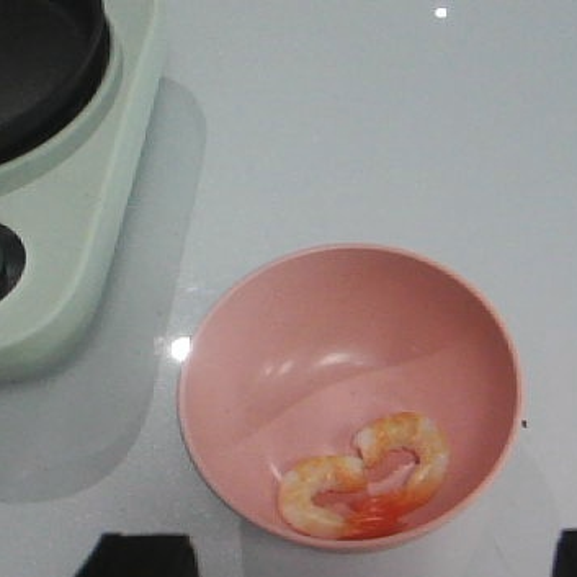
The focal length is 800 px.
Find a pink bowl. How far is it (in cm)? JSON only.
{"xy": [342, 335], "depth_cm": 36.8}
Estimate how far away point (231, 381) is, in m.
0.341
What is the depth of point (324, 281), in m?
0.352
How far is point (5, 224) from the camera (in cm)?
35.5
